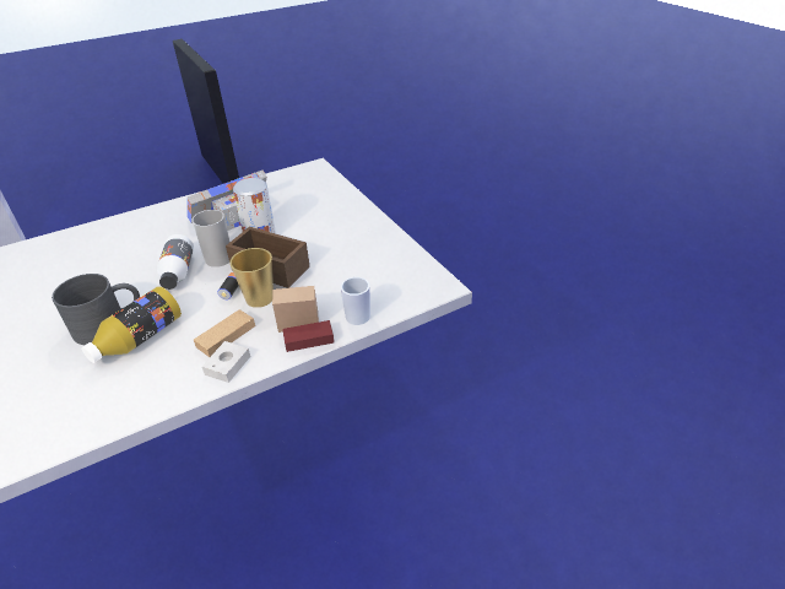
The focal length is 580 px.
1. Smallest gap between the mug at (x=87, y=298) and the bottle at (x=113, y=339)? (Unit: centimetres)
0.8cm
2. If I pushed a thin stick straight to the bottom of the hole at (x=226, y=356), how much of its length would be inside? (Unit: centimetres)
1.1cm
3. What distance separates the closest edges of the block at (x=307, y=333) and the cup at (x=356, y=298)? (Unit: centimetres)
3.1cm
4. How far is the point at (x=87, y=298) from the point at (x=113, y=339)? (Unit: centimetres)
14.8cm
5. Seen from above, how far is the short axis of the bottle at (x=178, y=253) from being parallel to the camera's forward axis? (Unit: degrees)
84 deg
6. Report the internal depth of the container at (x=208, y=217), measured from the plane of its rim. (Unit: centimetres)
9.1cm
